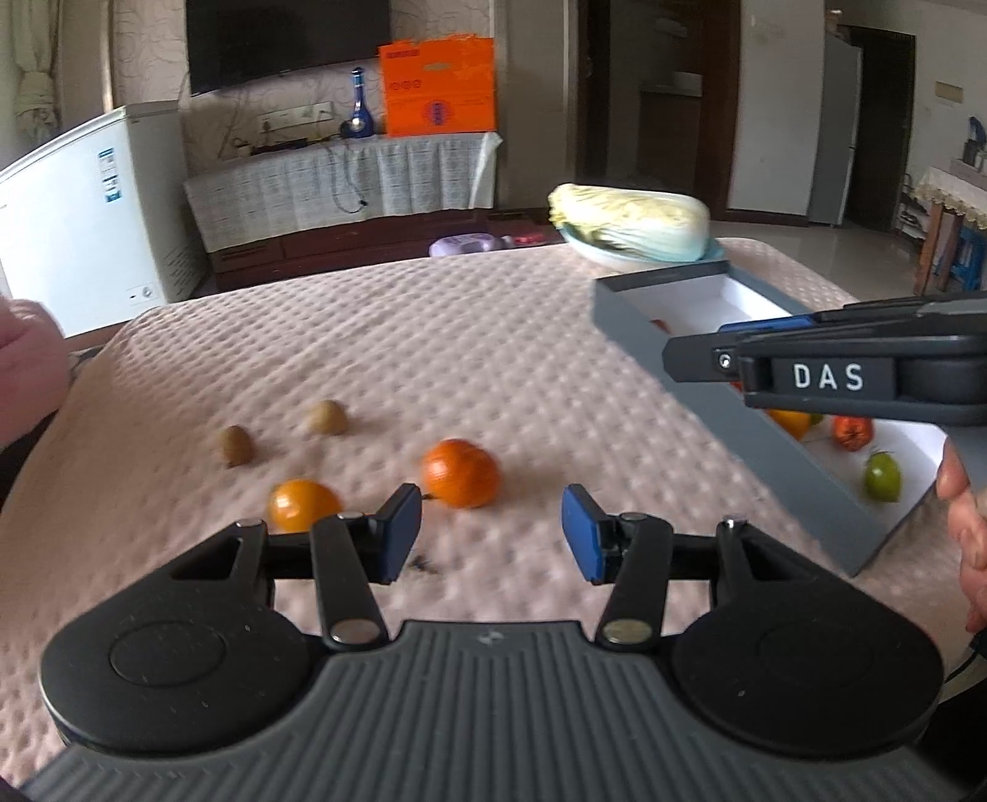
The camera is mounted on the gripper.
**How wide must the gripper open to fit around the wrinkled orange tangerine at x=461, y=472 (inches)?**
about 1.6 inches

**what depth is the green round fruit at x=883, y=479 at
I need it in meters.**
about 0.205 meters

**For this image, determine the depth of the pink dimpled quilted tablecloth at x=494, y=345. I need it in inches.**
about 14.8 inches

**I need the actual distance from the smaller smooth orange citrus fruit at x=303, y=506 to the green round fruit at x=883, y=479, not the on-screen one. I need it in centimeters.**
about 33.6 centimeters

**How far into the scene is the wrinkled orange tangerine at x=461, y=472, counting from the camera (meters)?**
about 0.228 meters

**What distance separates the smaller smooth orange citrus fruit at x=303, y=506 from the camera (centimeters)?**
about 21.0 centimeters

